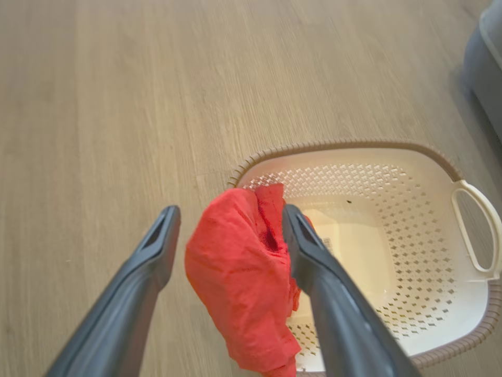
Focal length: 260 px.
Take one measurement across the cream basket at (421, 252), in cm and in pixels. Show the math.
True size ≈ 27.3 cm
Endpoints: (307, 143), (495, 323)
Size in pixels = √((495 - 307)² + (323 - 143)²) = 260 px
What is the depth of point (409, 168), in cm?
33.1
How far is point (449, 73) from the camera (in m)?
0.561
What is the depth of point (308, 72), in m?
0.528
